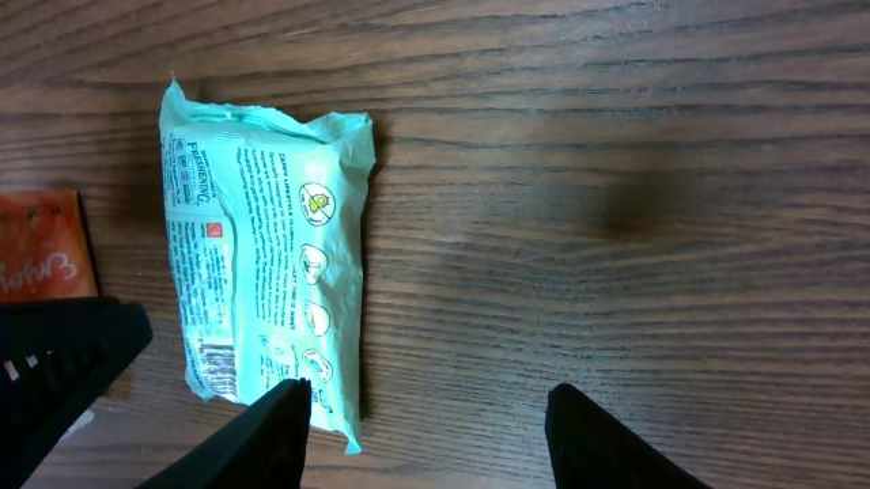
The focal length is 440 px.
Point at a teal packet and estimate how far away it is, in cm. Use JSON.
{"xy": [264, 171], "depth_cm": 13.1}
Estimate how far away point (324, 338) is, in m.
0.142
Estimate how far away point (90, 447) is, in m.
0.242
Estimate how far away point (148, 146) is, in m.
0.178
